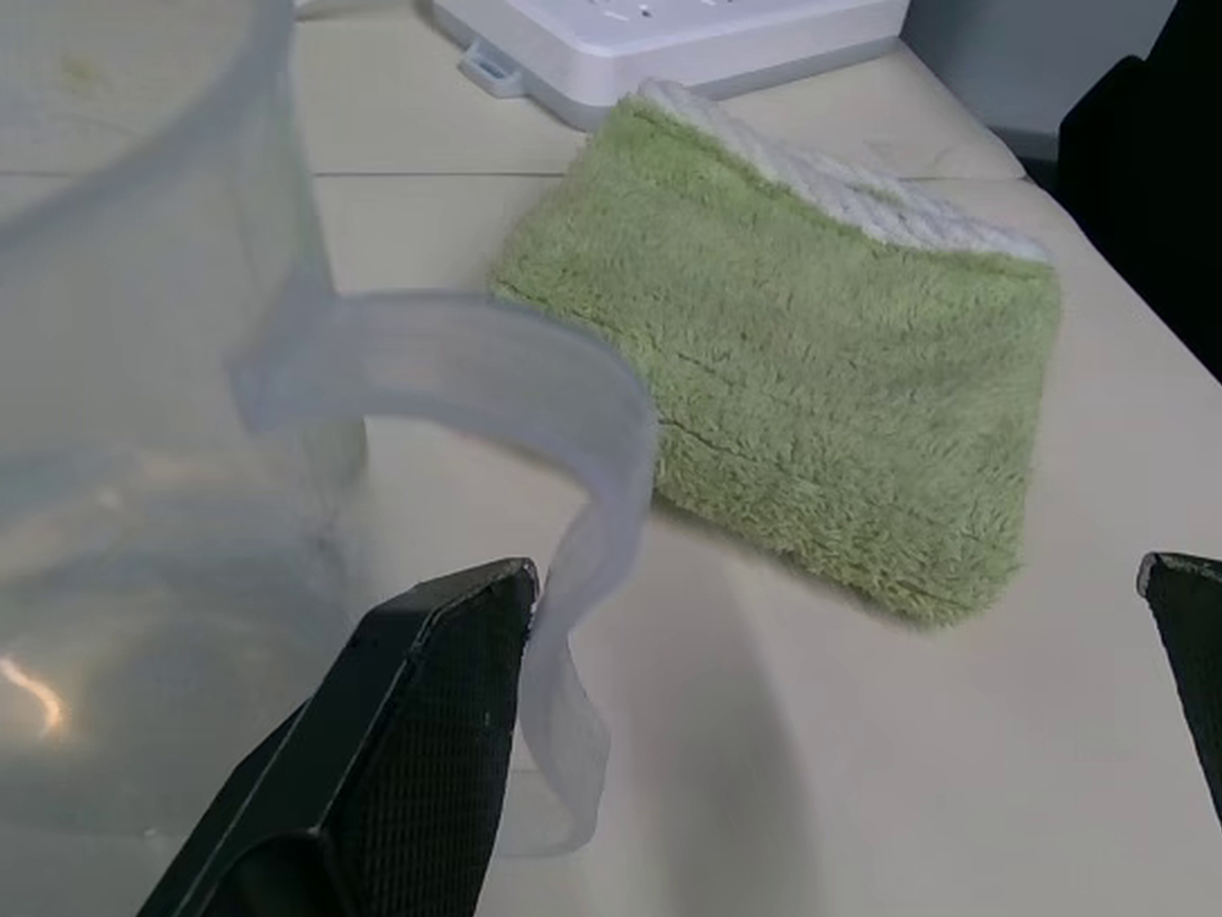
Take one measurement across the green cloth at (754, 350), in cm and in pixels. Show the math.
True size ≈ 13.0 cm
Opposite edges: (505, 249), (1028, 461)
Size in the image = √((1028 - 505)² + (461 - 249)²) = 564 px
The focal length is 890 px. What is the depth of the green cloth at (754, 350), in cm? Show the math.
Depth = focal length · true size / size in the image = 890 · 13.0 / 564 = 20.5 cm
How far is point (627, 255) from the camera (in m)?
0.198
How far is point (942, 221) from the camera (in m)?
0.257
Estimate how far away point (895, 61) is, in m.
0.394
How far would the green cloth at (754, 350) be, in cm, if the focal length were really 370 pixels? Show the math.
Depth = focal length · true size / size in the image = 370 · 13.0 / 564 = 8.5 cm
